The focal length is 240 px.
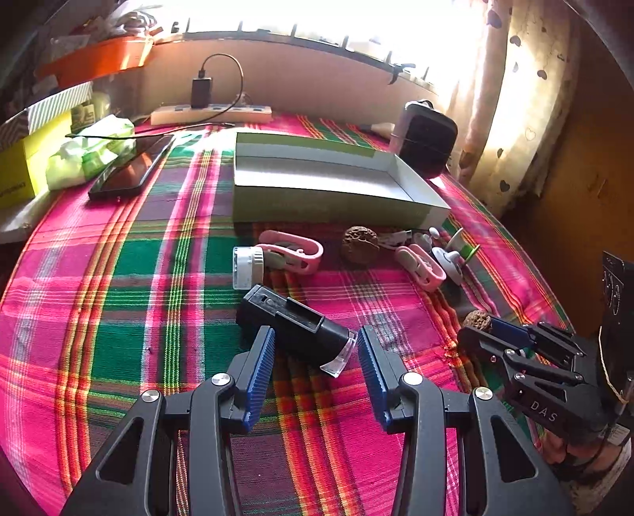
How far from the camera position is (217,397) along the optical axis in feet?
0.215

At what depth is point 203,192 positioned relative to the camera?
21.6 centimetres

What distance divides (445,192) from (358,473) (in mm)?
454

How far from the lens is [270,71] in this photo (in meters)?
0.456

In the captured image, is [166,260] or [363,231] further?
[363,231]

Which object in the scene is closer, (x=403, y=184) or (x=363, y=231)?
(x=363, y=231)

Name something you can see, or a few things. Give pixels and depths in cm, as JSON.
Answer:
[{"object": "open green box", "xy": [337, 179], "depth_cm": 29.6}, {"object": "black pocket microscope", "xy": [295, 328], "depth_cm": 12.2}]

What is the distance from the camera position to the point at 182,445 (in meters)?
0.084

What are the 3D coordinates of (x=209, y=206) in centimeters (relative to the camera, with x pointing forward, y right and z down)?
(20.3, -9.8, -5.7)

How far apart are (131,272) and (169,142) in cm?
22.7

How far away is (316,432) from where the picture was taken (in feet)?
0.347

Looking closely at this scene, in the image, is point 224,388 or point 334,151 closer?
point 224,388

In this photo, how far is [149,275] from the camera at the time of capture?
14.2 cm

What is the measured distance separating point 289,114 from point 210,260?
1.715 feet

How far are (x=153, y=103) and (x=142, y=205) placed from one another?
0.498 metres

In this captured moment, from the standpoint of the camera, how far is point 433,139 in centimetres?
34.5

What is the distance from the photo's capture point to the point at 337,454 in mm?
98

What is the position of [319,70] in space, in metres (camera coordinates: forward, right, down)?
(0.481, 0.008, -0.516)
